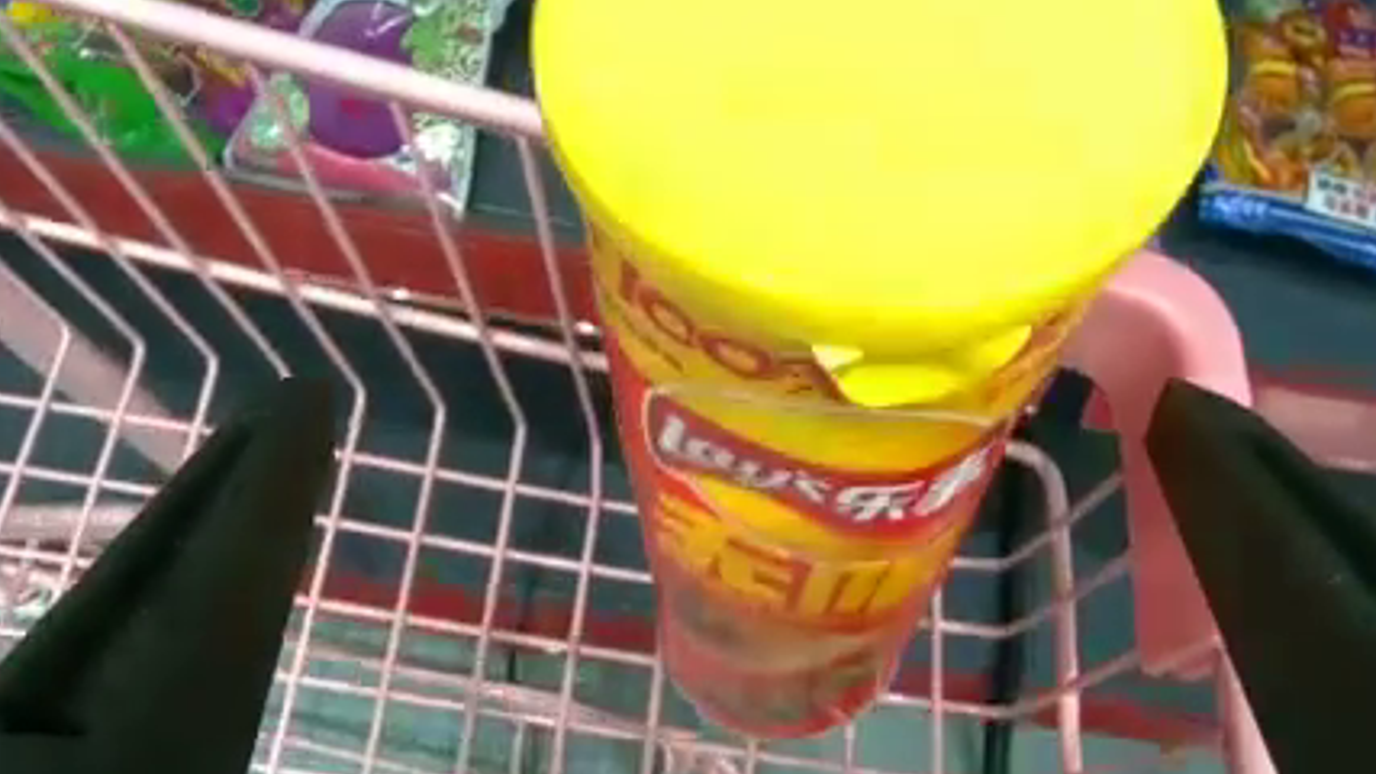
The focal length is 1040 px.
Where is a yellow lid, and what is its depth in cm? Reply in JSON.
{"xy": [881, 72], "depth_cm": 11.1}
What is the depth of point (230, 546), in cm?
10.0
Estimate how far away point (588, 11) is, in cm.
11.5
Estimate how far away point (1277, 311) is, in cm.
47.2
